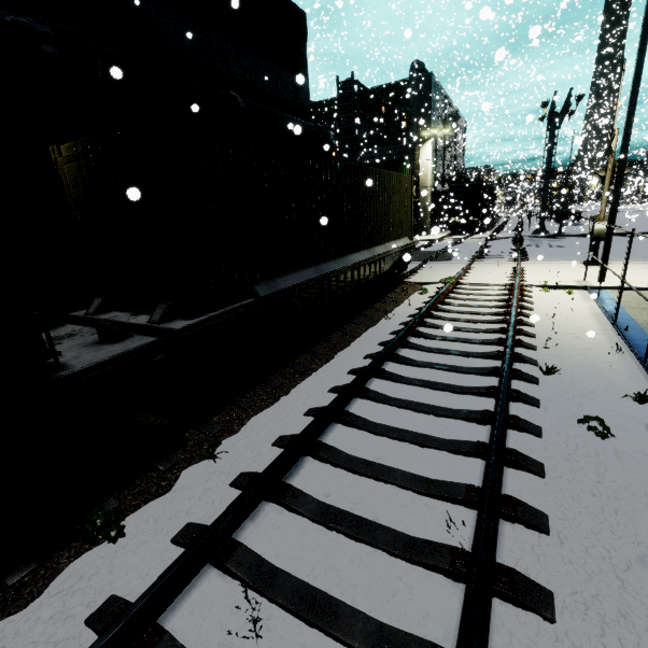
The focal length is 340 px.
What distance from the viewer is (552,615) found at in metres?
2.39

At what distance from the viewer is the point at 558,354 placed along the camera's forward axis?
22.0 feet

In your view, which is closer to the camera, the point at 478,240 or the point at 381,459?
the point at 381,459

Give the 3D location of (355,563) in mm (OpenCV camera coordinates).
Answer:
(266, 2023, 2882)

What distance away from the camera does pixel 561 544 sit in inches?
115

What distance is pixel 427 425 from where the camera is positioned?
15.3 ft

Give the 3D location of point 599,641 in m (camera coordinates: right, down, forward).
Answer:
(1.85, 2.13, 2.30)

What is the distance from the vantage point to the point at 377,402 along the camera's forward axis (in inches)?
208

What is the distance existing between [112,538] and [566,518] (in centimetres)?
429

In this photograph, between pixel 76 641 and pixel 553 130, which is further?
pixel 553 130

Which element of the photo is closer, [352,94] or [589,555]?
[589,555]

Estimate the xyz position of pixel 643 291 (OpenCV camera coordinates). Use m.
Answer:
(9.82, -0.99, 10.68)

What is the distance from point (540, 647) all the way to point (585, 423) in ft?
10.2

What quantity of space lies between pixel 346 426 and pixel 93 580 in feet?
9.95

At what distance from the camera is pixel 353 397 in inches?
208

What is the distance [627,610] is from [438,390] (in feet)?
10.7

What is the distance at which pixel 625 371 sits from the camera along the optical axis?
19.6ft

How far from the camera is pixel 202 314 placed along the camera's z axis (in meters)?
5.21

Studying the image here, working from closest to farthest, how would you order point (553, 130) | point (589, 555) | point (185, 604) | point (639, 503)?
1. point (185, 604)
2. point (589, 555)
3. point (639, 503)
4. point (553, 130)

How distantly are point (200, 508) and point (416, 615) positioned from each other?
2254mm

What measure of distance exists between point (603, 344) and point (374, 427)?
5.72 m

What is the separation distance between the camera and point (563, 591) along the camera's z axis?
2582 mm

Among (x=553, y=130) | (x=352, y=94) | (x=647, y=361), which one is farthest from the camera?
(x=553, y=130)
